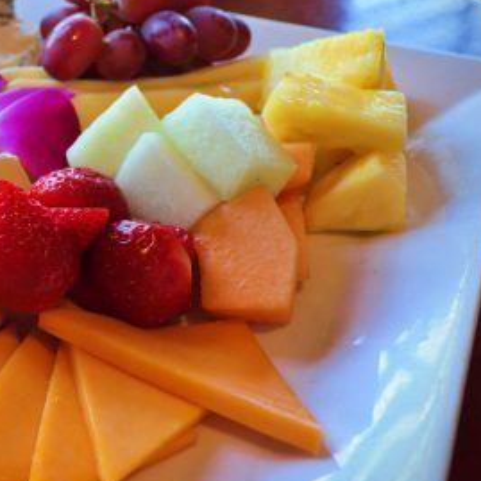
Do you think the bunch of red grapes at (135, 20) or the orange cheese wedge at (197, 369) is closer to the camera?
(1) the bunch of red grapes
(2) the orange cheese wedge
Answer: (2) the orange cheese wedge
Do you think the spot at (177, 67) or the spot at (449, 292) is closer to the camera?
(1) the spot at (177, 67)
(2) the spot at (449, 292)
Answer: (2) the spot at (449, 292)
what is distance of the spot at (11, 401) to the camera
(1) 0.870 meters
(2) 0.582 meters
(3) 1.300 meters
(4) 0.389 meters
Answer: (4) 0.389 meters
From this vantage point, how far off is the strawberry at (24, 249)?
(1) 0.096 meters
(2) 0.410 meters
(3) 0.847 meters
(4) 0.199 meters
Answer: (2) 0.410 meters
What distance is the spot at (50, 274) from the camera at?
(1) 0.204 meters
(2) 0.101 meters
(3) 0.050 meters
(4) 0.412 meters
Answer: (4) 0.412 meters
